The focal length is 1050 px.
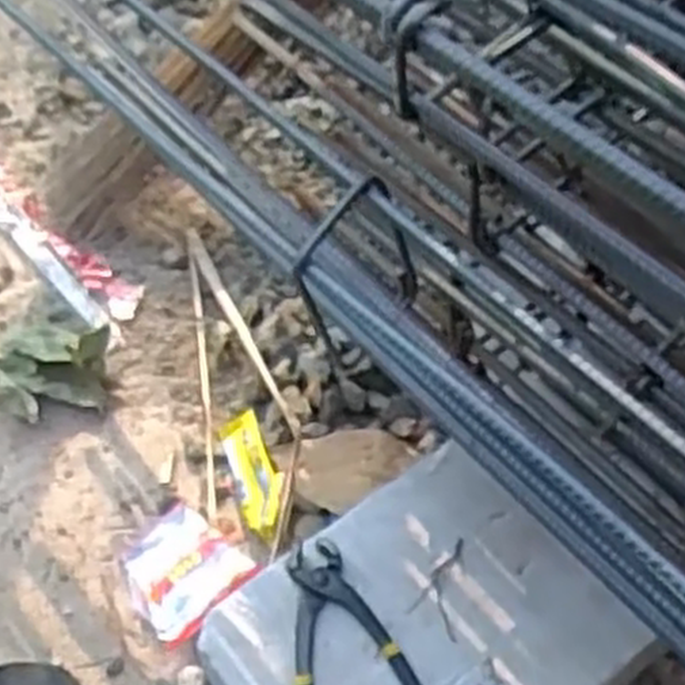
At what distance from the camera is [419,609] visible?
68.1 cm

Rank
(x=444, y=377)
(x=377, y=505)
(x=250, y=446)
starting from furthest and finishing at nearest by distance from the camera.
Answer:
(x=250, y=446), (x=377, y=505), (x=444, y=377)

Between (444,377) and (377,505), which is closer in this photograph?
(444,377)

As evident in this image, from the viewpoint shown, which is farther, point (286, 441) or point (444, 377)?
point (286, 441)

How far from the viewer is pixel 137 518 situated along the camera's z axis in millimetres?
817

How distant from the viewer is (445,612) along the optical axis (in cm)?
68.1

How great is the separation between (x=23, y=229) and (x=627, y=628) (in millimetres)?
673

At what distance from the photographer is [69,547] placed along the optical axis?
2.627 ft

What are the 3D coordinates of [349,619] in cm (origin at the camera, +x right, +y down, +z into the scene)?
(0.4, 18.1, 67.4)

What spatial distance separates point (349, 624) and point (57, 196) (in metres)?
0.58

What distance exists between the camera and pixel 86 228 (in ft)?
3.35

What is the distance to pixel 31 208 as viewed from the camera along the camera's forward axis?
104.5 centimetres

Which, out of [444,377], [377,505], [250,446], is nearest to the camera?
[444,377]

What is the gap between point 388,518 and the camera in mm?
723

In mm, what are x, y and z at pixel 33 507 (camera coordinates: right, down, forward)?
(-245, 132, 824)

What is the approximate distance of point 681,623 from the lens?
54.3 centimetres

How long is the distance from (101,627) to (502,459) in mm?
341

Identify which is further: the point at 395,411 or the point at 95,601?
the point at 395,411

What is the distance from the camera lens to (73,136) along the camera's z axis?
111.4 cm

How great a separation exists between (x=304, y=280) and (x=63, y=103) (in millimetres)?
687

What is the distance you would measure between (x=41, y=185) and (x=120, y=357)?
0.808ft

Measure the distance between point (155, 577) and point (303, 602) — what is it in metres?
0.14

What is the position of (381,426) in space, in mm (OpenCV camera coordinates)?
(32, 70, 862)
